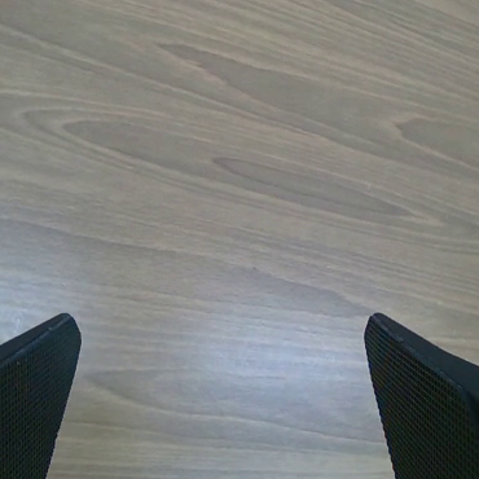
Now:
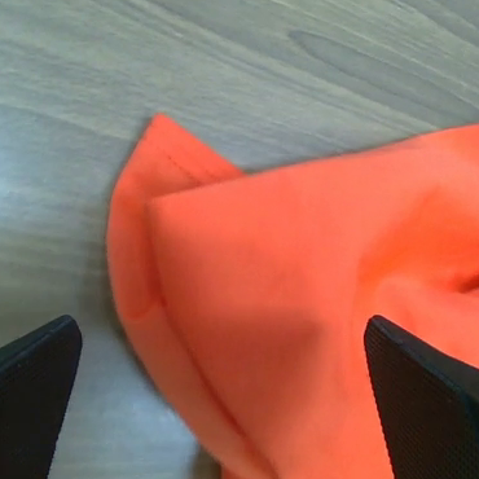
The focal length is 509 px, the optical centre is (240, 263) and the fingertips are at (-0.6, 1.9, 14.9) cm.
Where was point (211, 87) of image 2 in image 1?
[154, 199]
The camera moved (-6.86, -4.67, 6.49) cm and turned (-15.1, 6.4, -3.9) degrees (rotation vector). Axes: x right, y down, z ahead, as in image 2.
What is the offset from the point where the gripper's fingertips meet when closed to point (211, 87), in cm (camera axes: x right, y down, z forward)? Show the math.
Same point in image 1: (154, 199)
Lens distortion: small
Without the rotation = (154, 199) rotated by (15.1, -6.4, 3.9) degrees = (95, 42)
Shift in x = 95 − 211 = -116 px
Pixels from centre = 95 − 240 = -145 px
Depth = (focal length × move right − pixels from centre × move ahead) ÷ shift = (509 × (-6.86) − (-145) × 6.49) ÷ (-116) = (-3491.74 − (-941.05)) ÷ (-116) = -2550.69 ÷ (-116) = 22.0 cm
Right of the camera = (x − centre x) × depth ÷ focal length = (211 − 240) × 22.0 ÷ 509 = -1.3 cm
Down from the camera = (y − centre y) × depth ÷ focal length = (87 − 263) × 22.0 ÷ 509 = -7.6 cm
From the fingertips = (right, down, depth) − fingertips = (-1.3, -7.6, 22.0) − (-0.6, 1.9, 14.9) = (-0.7, -9.5, 7.1) cm
Between the fingers? no
